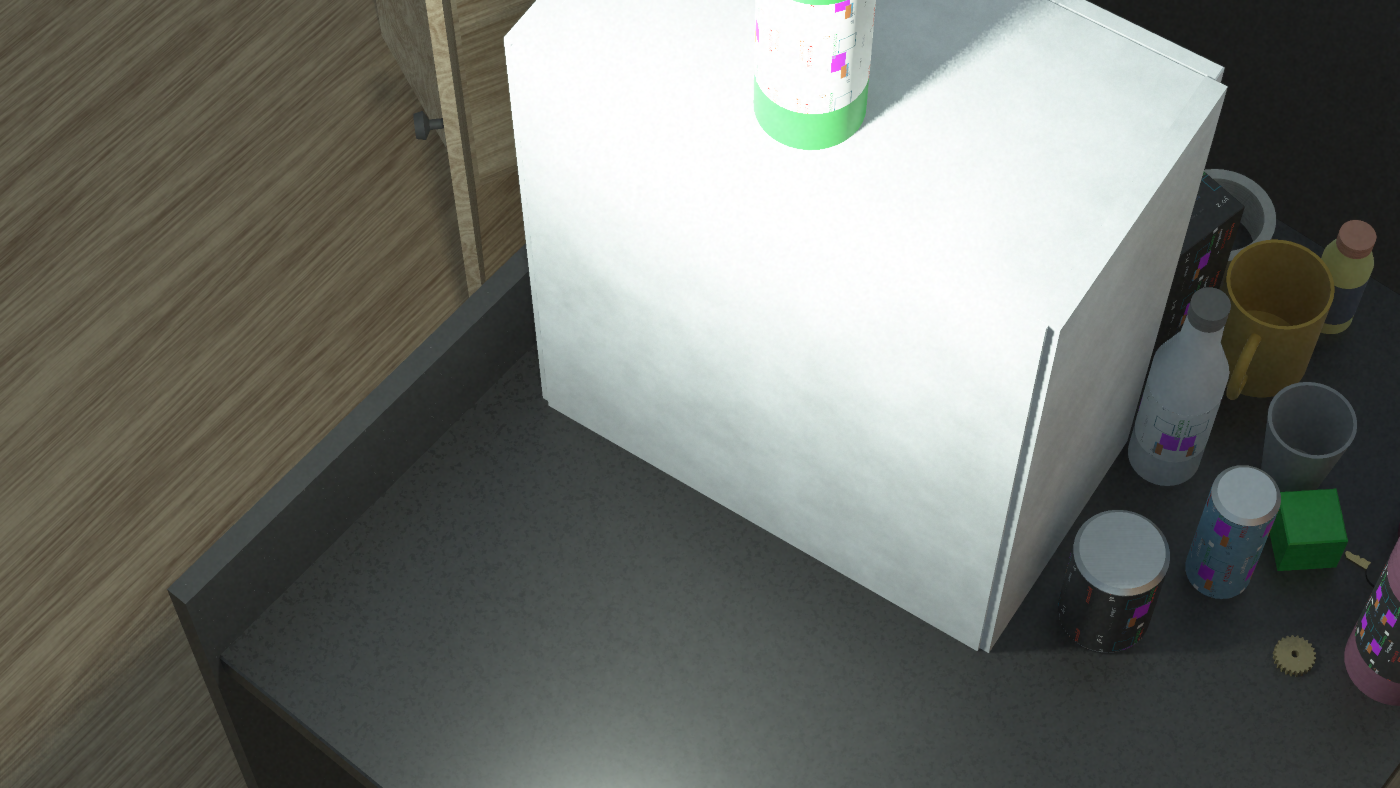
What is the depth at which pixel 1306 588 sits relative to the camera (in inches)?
81.56

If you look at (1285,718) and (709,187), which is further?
(1285,718)

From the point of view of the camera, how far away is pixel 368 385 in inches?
116.07

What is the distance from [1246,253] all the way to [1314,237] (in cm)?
77.7

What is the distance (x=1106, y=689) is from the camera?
2.027 m

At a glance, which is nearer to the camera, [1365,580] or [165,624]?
[1365,580]

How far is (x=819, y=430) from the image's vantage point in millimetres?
1913

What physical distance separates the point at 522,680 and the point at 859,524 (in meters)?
0.295

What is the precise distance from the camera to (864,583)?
206.9cm

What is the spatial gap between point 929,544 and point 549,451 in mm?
360

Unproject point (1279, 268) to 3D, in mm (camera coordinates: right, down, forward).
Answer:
(484, -105, 2144)

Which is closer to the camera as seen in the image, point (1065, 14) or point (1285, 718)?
point (1065, 14)

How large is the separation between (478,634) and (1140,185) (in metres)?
0.678

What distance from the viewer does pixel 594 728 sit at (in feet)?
6.598

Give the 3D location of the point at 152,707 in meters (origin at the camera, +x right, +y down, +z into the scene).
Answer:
(-0.585, 0.335, 2.744)

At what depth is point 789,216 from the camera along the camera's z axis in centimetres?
170.6

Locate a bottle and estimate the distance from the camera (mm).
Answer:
(1348, 272), 2119 mm

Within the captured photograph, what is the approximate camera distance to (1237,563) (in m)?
2.008
